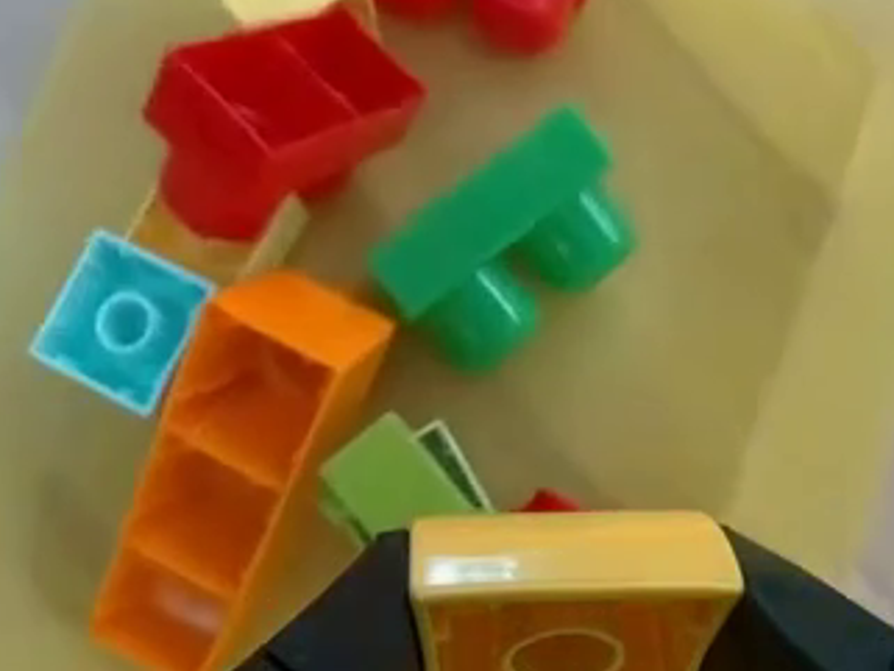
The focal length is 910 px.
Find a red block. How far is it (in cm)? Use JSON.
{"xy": [282, 101], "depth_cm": 20.5}
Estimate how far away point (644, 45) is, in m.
0.256
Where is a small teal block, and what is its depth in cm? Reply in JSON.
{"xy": [121, 321], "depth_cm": 20.3}
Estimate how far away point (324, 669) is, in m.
0.071
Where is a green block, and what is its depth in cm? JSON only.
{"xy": [497, 238], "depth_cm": 21.6}
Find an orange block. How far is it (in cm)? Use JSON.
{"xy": [226, 474], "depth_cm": 20.5}
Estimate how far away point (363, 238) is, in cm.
24.9
